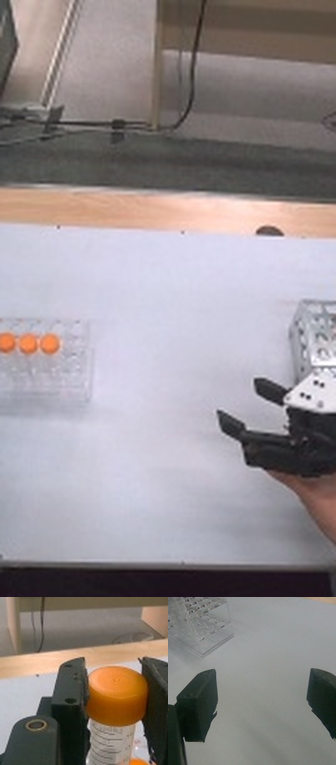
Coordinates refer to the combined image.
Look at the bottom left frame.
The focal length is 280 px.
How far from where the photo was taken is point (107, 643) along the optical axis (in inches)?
82.20

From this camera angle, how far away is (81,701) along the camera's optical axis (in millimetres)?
81

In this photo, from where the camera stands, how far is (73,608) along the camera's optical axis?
64.57 inches

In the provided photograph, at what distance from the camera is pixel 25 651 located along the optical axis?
183.7 cm

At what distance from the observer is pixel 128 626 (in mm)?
2384

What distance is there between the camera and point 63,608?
1621 millimetres

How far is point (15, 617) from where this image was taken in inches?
63.41

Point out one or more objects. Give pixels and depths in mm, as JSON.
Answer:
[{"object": "orange screw cap", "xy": [117, 695], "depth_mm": 95}]

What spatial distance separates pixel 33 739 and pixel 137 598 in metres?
1.757

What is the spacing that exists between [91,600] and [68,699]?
1634 millimetres

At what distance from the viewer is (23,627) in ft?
6.186

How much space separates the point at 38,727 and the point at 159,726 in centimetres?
3.7

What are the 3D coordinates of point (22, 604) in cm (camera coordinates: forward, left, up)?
(154.8, 33.6, 42.2)

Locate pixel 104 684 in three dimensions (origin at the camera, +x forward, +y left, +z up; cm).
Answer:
(9.9, -0.7, -0.1)

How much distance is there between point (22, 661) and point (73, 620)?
1.936m
